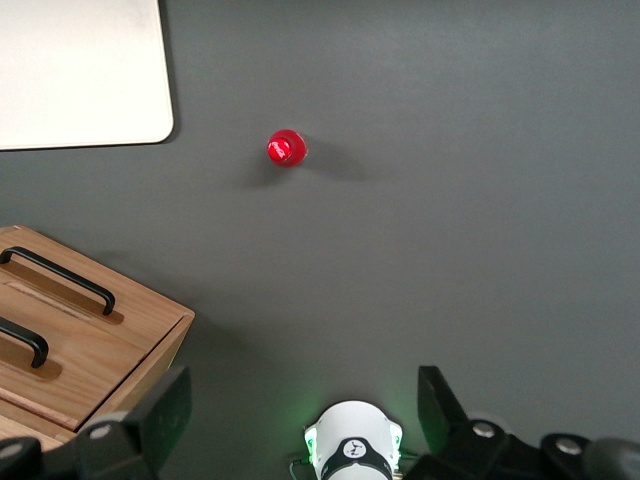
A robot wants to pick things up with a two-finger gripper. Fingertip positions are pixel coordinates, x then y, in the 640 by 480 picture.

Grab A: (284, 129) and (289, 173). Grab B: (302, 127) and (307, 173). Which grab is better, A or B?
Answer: A

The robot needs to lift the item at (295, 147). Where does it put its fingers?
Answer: [[285, 128], [289, 174]]

